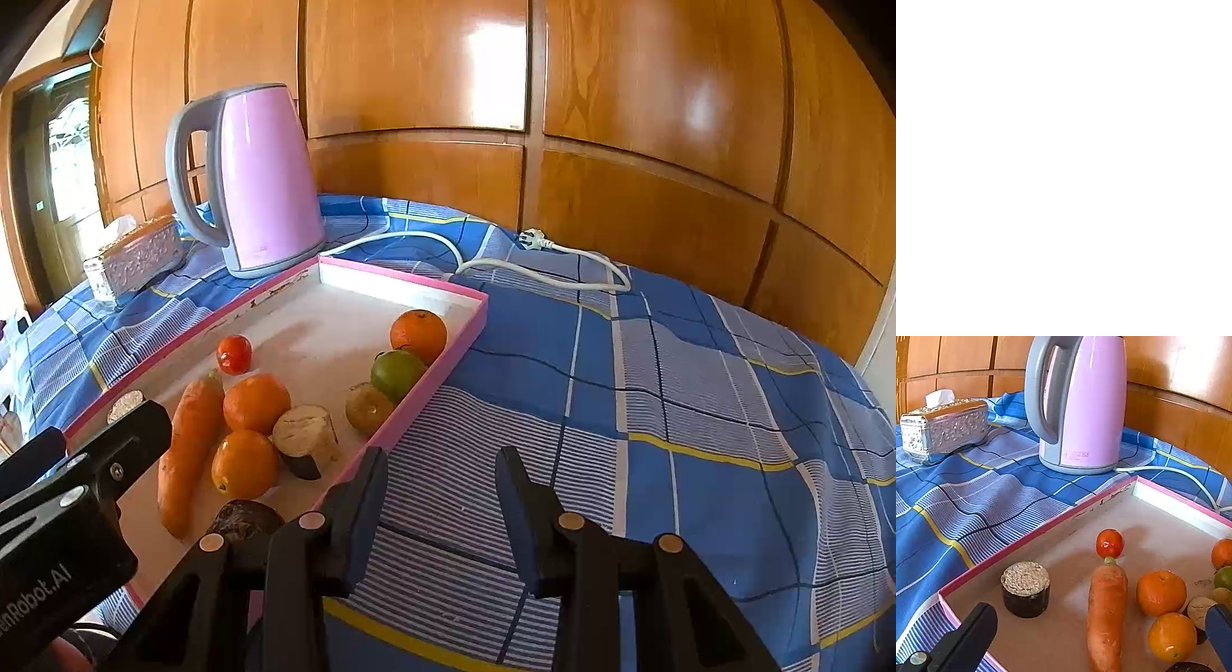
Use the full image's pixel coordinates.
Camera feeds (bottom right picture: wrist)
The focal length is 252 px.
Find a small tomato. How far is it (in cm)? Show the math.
Location: (1110, 543)
Edge pixels: (1095, 544), (1124, 544)
Size in the image = 1124 − 1095 = 29 px
True size ≈ 2.6 cm
Distance = focal length × true size ÷ size in the image = 252 × 2.6 ÷ 29 = 22.6 cm
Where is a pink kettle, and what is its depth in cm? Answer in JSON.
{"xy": [1082, 398], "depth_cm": 33.2}
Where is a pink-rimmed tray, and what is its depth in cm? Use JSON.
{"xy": [1062, 524], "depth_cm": 24.1}
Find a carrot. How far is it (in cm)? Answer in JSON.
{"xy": [1107, 626], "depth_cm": 15.4}
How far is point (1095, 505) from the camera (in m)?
0.28
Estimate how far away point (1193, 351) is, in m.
0.40
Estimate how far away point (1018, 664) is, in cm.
14.1
